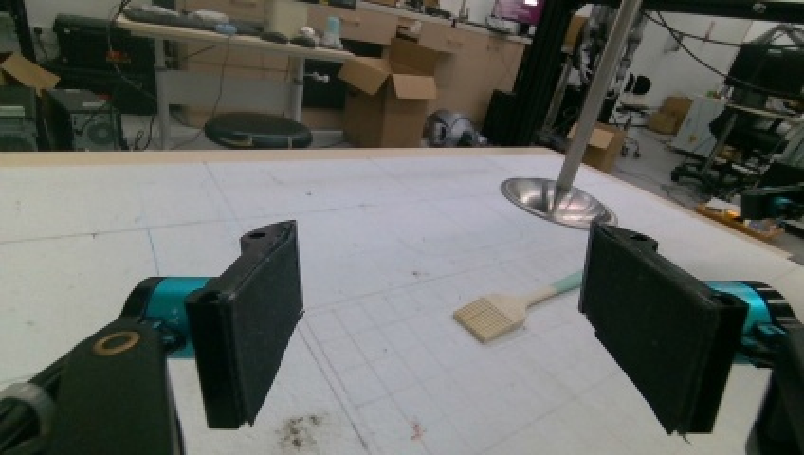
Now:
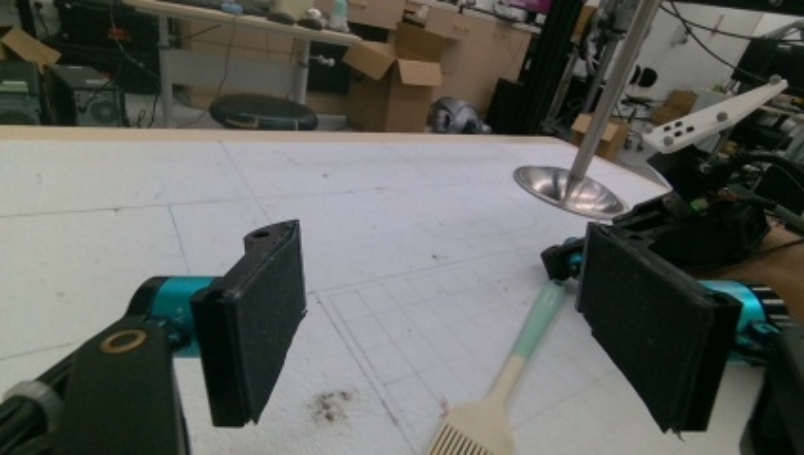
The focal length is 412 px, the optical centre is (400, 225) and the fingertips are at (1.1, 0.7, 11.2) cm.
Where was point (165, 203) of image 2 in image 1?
[145, 227]
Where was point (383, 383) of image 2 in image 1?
[355, 406]
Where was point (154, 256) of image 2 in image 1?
[129, 282]
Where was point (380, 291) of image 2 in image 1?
[357, 310]
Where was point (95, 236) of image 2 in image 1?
[71, 262]
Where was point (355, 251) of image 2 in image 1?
[335, 270]
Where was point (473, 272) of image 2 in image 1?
[454, 287]
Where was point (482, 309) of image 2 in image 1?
[461, 326]
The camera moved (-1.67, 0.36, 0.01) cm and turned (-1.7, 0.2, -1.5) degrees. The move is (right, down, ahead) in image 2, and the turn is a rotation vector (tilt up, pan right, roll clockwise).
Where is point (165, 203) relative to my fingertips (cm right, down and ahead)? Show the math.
Same point in image 1: (145, 227)
Lens distortion: small
With the camera's turn undone = (145, 227) rotated by (1.7, -0.2, 1.5) degrees = (143, 208)
Shift in x = 143 − 165 = -22 px
Pixels from centre = 143 − 400 = -257 px
Depth = (focal length × move right − pixels from centre × move ahead) ÷ shift = (412 × (-1.67) − (-257) × 0.01) ÷ (-22) = (-688.04 − (-2.57)) ÷ (-22) = -685.47 ÷ (-22) = 31.2 cm
Right of the camera ≈ -18.0 cm
Down from the camera ≈ -1.7 cm
From the fingertips = (right, down, depth) − fingertips = (-18.0, -1.7, 31.2) − (1.1, 0.7, 11.2) = (-19.1, -2.4, 20.0) cm
Between the fingers? no
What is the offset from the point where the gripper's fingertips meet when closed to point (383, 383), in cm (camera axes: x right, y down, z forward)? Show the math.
Same point in image 1: (355, 406)
Lens distortion: small
With the camera's turn undone = (355, 406) rotated by (1.7, -0.2, 1.5) degrees = (350, 390)
Shift in x = 350 − 383 = -33 px
Pixels from centre = 350 − 400 = -50 px
Depth = (focal length × move right − pixels from centre × move ahead) ÷ shift = (412 × (-1.67) − (-50) × 0.01) ÷ (-33) = (-688.04 − (-0.5)) ÷ (-33) = -687.54 ÷ (-33) = 20.8 cm
Right of the camera = (x − centre x) × depth ÷ focal length = (383 − 400) × 20.8 ÷ 412 = -0.9 cm
Down from the camera = (y − centre y) × depth ÷ focal length = (383 − 225) × 20.8 ÷ 412 = 8.0 cm
From the fingertips = (right, down, depth) − fingertips = (-0.9, 8.0, 20.8) − (1.1, 0.7, 11.2) = (-2.0, 7.3, 9.6) cm
Between the fingers? no
